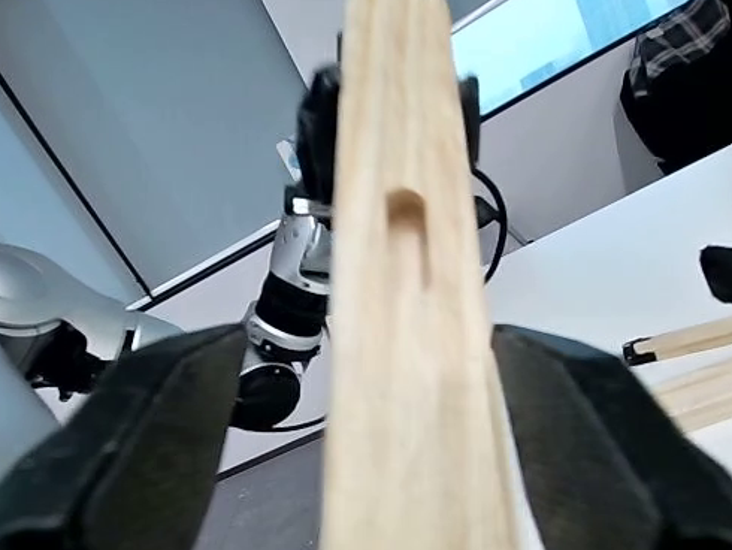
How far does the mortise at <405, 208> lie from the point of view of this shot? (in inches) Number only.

4.5

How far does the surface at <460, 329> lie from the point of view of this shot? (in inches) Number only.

3.8

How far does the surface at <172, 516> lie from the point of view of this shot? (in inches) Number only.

2.6

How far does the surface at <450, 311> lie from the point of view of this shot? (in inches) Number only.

3.9

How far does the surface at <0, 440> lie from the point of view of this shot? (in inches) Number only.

7.3

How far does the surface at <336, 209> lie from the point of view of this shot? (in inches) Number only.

4.4

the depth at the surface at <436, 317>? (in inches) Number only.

3.8

